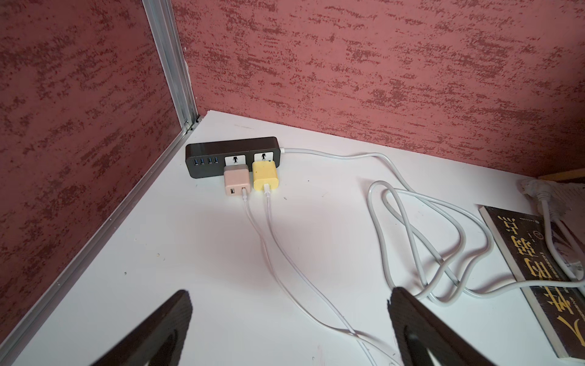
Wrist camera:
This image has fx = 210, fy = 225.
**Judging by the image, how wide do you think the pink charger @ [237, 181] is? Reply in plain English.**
0.041 m, roughly.

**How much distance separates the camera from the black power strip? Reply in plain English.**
The depth is 0.350 m.

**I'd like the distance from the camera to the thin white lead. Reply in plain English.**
0.338 m from the camera.

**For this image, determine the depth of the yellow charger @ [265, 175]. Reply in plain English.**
That's 0.352 m.

